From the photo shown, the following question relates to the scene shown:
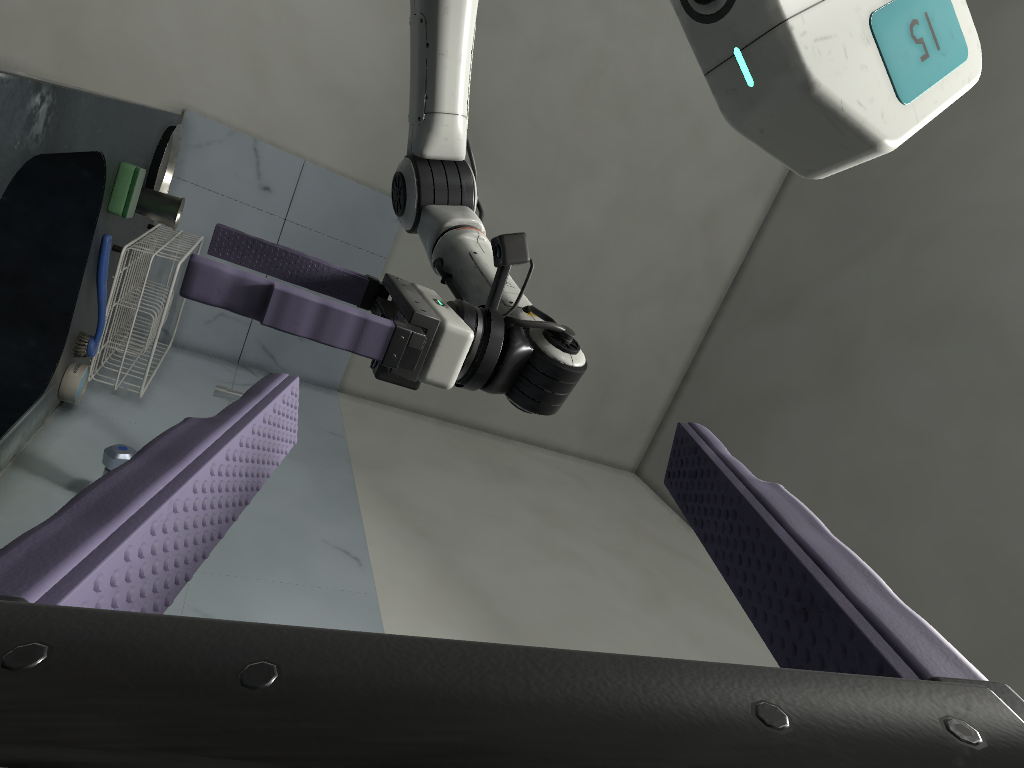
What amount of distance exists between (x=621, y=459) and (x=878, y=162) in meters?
1.321

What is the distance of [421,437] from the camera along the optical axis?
1841mm

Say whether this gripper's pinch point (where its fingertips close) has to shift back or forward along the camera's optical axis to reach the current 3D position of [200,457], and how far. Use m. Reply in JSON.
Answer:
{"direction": "back", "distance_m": 0.073}

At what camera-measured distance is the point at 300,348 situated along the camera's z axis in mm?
1817

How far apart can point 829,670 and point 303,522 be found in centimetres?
116.8

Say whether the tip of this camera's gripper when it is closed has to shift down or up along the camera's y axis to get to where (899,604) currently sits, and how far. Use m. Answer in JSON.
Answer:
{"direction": "down", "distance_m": 0.027}

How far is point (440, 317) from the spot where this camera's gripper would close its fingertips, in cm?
21.6

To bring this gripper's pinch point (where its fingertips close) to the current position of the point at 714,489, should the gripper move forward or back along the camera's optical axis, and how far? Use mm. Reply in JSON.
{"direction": "back", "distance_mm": 34}

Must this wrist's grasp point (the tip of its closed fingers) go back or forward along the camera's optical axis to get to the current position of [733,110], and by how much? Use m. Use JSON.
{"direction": "forward", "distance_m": 0.239}

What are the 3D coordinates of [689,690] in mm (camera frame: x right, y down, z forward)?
(21, 37, 72)

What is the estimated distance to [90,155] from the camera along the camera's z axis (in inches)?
37.99

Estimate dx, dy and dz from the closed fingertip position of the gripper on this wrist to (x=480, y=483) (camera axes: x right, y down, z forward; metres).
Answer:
(-0.081, 0.265, 1.491)

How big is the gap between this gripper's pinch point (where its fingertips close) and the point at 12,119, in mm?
700

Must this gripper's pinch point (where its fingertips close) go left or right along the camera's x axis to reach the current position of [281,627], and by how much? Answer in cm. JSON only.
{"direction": "left", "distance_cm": 2.0}

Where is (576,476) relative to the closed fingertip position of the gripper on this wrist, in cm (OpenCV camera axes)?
(23.4, 30.8, 189.6)

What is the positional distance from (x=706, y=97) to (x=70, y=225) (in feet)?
5.929

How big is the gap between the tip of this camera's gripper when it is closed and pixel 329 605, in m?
0.891

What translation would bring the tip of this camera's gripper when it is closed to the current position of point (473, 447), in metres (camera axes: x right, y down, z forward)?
(-0.117, 0.190, 1.740)

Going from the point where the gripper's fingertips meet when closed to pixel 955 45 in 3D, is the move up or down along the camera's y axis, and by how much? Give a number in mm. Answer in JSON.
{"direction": "up", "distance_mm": 291}

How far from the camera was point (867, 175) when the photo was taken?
73.80 inches
